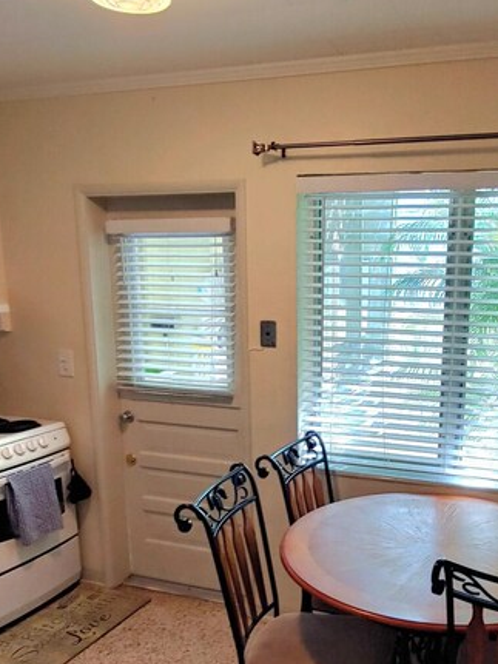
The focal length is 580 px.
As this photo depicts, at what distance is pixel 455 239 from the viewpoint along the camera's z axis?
2.43 metres

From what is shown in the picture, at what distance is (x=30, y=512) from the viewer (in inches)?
115

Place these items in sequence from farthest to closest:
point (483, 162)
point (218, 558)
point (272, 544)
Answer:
point (272, 544), point (483, 162), point (218, 558)

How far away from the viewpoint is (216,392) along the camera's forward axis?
10.1 feet

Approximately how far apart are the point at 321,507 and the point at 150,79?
2.12 metres

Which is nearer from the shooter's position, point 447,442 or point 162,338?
point 447,442

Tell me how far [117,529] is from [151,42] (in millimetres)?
2406

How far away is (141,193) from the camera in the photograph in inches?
123

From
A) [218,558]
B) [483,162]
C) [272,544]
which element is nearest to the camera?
[218,558]

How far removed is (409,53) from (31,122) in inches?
77.2

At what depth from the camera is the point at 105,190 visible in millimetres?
3205

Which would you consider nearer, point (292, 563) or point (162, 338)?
point (292, 563)

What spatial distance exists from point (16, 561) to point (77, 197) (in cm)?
183

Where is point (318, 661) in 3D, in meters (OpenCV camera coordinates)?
(0.23, 1.09, 1.78)

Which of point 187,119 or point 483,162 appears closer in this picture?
point 483,162

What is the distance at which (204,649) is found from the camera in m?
2.67

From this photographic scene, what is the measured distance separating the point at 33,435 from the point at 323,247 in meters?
1.73

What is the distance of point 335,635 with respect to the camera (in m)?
1.88

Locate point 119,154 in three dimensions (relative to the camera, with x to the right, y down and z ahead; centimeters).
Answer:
(-59, -83, 317)

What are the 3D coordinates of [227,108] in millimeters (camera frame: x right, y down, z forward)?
(-65, -985, 2890)

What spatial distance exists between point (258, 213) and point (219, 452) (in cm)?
123

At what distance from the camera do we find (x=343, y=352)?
2701mm

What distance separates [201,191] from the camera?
298 cm
